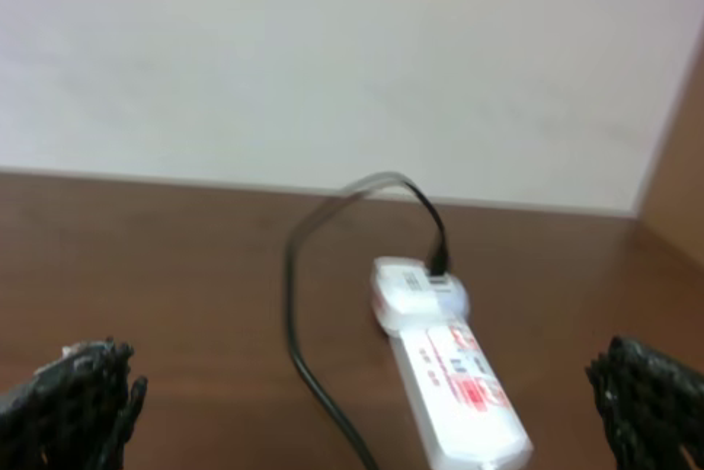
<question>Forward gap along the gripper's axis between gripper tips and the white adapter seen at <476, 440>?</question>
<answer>12.9 centimeters</answer>
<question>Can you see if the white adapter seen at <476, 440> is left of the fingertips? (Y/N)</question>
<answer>N</answer>
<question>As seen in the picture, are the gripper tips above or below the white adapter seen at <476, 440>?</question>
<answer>above</answer>
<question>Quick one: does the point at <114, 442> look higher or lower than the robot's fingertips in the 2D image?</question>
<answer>lower</answer>
